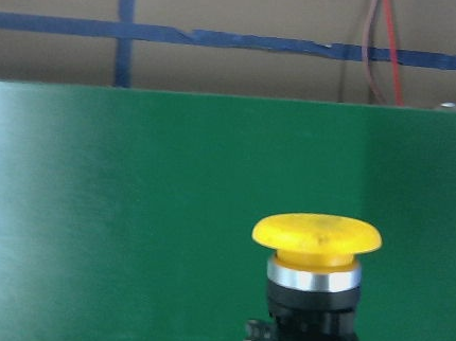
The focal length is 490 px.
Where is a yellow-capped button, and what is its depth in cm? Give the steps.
Location: (307, 240)
Edges: (257, 241), (381, 241)
Span in the image = 381 - 257 = 124 px
Actual span ≈ 4.1 cm
Distance from the camera = focal length × actual span / span in the image = 490 × 4.1 / 124 = 16.2 cm
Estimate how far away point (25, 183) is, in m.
0.251
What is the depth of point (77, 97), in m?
0.247
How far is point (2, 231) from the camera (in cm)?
25.2
